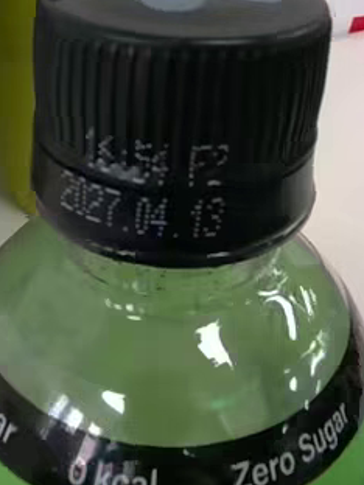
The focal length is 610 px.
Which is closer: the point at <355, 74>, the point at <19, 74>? The point at <19, 74>
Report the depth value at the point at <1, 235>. 35.1 centimeters
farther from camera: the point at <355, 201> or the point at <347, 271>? The point at <355, 201>
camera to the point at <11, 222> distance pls 36.1 centimeters
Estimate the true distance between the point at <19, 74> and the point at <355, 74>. 40.2 centimeters
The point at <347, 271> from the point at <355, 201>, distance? 7.6 centimeters
